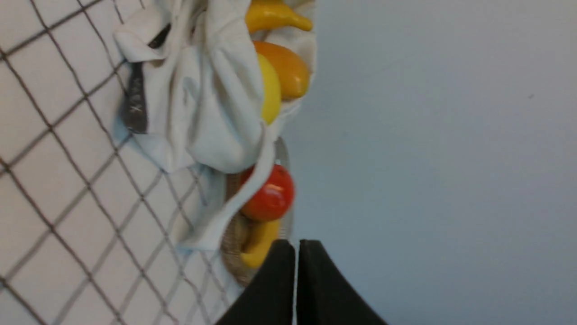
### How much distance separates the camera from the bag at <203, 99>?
The photo places the bag at <203, 99> at a depth of 0.351 meters.

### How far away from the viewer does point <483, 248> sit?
Point <483, 248> lies at roughly 0.710 meters from the camera.

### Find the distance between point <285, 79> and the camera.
Along the camera's viewing axis, point <285, 79> is 0.419 meters out.

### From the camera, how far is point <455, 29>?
The range from the camera to point <455, 29> is 0.533 meters.

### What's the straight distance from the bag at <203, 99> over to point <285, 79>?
Measured in 3D, the distance from the bag at <203, 99> to point <285, 79> is 0.103 meters.

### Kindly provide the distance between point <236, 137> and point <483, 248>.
The distance from point <236, 137> to point <483, 248> is 0.540 meters.

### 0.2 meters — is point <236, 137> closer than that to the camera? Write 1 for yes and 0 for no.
0

